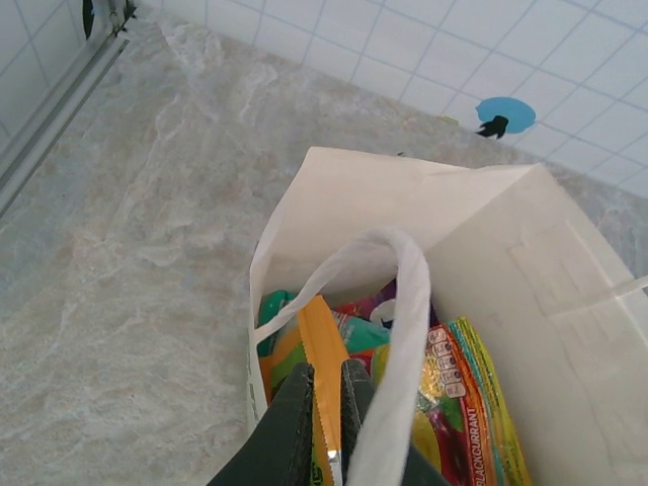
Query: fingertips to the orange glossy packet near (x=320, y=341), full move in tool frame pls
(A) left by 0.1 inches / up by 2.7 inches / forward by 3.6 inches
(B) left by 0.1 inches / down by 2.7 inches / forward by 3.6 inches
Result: B
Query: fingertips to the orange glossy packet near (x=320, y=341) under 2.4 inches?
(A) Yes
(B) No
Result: B
